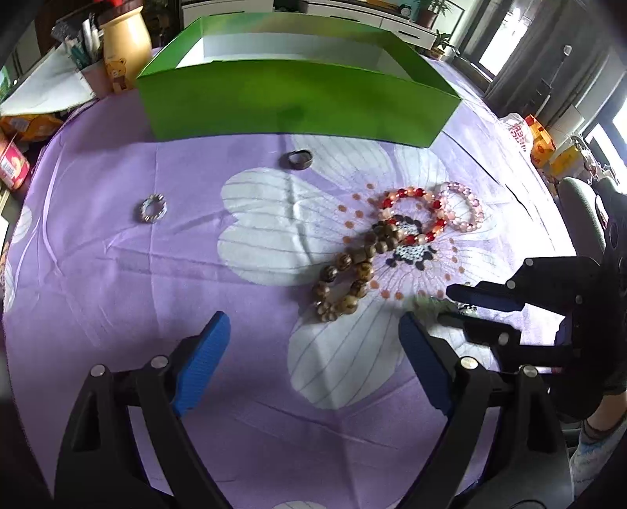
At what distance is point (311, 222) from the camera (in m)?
0.17

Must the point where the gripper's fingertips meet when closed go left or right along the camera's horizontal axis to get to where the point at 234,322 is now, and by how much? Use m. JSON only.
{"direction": "left", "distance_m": 0.046}

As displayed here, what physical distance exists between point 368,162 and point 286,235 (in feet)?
0.34

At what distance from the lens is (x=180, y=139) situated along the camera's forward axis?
0.18 meters

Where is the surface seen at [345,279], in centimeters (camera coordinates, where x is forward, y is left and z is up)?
(15.0, -2.0, -2.0)

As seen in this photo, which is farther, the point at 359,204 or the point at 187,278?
the point at 359,204

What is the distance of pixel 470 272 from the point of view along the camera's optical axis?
17.3 centimetres

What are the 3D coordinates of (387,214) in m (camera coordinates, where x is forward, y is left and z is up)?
(0.176, -0.056, 0.026)

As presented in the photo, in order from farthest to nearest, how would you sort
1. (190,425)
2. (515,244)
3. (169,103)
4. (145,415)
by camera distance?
1. (515,244)
2. (169,103)
3. (190,425)
4. (145,415)

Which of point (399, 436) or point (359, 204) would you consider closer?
point (399, 436)

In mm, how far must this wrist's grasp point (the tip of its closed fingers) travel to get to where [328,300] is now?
15

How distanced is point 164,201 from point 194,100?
0.269 ft

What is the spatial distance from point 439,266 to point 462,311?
4.1cm

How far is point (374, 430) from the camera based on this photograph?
11.5 cm

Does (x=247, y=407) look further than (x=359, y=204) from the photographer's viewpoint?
No

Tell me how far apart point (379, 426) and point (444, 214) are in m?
0.17

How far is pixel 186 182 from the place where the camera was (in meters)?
0.16

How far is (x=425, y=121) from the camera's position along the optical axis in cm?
18.9

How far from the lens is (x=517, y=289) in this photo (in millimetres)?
119

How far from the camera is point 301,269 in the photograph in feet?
0.49

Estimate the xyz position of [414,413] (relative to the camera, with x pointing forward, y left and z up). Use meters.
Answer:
(0.122, -0.067, -0.110)

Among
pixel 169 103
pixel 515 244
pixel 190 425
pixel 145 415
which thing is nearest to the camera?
pixel 145 415

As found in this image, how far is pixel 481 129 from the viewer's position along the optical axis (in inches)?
11.52

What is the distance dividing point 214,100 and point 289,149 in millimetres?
76

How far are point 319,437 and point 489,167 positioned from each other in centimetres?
34.8

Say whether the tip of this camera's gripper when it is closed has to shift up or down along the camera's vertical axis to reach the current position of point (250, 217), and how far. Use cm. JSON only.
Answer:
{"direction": "up", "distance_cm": 5.6}

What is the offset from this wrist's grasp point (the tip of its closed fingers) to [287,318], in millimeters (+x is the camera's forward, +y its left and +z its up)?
(6, 15, -7)
